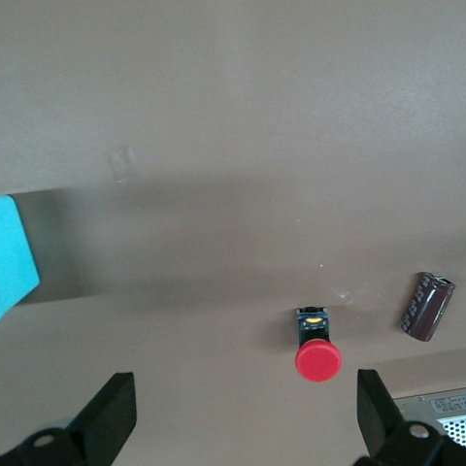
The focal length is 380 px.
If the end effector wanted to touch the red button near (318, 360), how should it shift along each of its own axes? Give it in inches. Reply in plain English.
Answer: You'd move 1.9 inches right, 2.1 inches down and 5.7 inches forward.
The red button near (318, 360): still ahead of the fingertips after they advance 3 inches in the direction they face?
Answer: Yep.
